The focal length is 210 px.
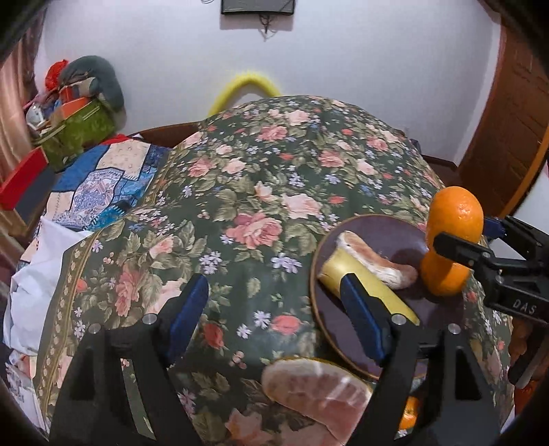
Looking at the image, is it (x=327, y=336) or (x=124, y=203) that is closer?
(x=327, y=336)

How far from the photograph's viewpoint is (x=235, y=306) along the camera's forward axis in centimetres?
16.7

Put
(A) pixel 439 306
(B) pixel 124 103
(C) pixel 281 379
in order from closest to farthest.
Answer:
(C) pixel 281 379, (A) pixel 439 306, (B) pixel 124 103

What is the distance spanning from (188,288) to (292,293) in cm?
11.1

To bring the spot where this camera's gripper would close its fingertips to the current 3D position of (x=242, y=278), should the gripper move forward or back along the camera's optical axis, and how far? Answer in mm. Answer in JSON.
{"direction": "forward", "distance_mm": 56}

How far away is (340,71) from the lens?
3.458ft

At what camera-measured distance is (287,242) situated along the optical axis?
0.225 m

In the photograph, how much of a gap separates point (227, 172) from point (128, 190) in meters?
0.419

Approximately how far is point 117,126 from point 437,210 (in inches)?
68.49

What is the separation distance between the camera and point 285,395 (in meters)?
0.114

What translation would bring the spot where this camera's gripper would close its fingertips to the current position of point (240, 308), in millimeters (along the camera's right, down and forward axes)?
(-29, 40, 37)

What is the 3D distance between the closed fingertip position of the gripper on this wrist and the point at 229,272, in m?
0.073

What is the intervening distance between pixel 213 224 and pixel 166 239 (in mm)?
55

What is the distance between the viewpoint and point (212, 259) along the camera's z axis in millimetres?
196

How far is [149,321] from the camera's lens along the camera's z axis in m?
0.066

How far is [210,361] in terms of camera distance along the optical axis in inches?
5.06

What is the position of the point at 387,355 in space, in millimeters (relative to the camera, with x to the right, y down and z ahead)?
(41, 49, 57)

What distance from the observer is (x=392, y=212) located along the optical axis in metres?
0.285

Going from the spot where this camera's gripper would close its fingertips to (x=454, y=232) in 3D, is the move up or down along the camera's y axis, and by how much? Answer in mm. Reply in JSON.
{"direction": "up", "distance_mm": 26}

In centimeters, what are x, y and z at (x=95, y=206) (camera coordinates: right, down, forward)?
(-53.9, -4.5, 46.2)

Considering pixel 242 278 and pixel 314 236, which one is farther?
pixel 314 236

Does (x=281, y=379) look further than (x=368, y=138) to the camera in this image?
No

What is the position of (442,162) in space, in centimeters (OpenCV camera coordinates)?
(173.7, -61.6, 162.0)

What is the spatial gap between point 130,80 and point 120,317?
57.88 inches

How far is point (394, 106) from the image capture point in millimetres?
1234

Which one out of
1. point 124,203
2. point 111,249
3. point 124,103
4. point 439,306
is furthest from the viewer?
point 124,103

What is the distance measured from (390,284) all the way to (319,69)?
4.390 feet
